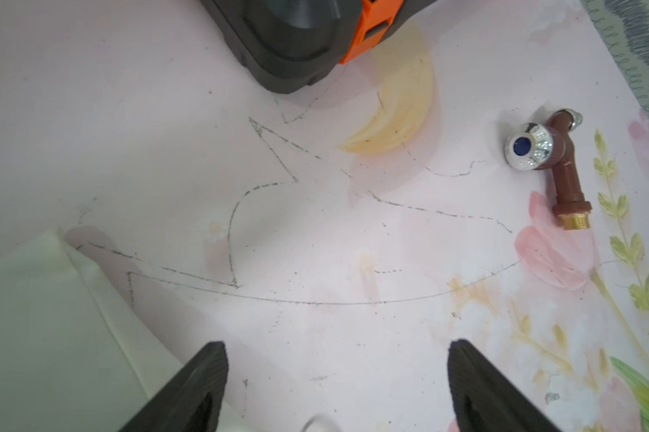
Query: How far sideways, vertically and forward or back is the tool case at pixel (301, 5) from the tool tip? No need to be exact.
Result: 2cm left, 10cm up and 10cm forward
Query: How far sideways, vertically and forward or back is the orange latch at pixel (381, 11) from the tool tip? No need to be exact.
Result: 3cm right, 10cm up and 14cm forward
